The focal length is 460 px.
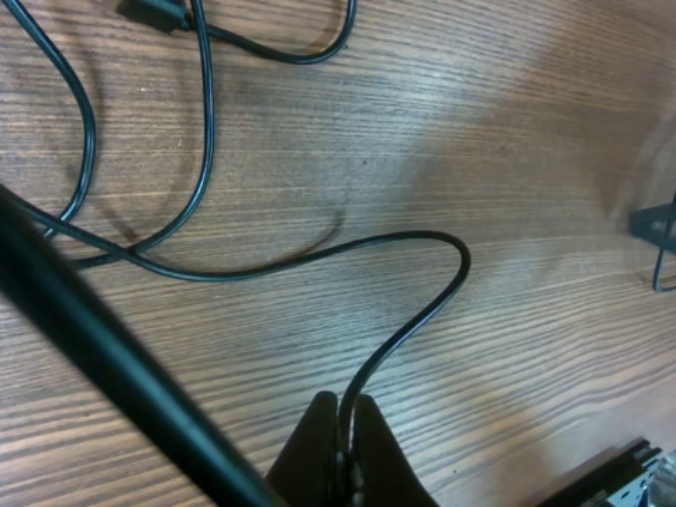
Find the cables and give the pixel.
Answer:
(404,238)

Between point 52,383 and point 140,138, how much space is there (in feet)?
0.31

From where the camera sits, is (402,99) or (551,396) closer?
(402,99)

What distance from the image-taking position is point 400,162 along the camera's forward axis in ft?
0.70

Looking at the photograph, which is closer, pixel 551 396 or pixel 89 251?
pixel 89 251

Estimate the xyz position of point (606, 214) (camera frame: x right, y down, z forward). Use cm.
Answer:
(19.1, -2.8, 31.9)

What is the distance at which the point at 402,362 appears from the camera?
25.8cm

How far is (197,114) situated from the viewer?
0.536ft

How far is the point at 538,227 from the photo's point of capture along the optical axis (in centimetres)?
28.4

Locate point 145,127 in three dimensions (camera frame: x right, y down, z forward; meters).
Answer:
(-0.065, -0.043, 0.157)

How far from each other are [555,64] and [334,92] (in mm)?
140

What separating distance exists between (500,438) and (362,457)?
0.32 metres

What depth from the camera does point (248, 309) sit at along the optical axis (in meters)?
0.20

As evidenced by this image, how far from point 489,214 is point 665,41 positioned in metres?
0.18

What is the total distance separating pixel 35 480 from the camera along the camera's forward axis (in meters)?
0.17

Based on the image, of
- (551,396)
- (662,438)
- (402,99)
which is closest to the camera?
(402,99)

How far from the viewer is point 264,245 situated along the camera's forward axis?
19.2cm

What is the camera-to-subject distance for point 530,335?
317mm

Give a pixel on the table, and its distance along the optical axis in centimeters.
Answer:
(531,169), 26.4 centimeters
